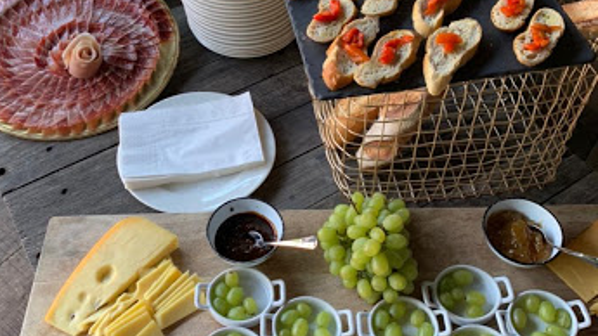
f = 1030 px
Tell me the distance from the viewpoint to the white plate @ 208,186. Answer in cm. Just the number. -> 128
Find the true width of the white plate @ 208,186. Answer in cm. Just the number. -> 18
Grasp planning: width of the sliced cheese @ 110,271, in cm? Just the number. -> 6
Tell me if the bunch of green grapes would slide into a 23 cm opening without touching the sides. -> yes
The white napkin — real length, in cm? Just the number. -> 18
From the camera's point of view, which is nearer: the white napkin or the bunch of green grapes? -> bunch of green grapes
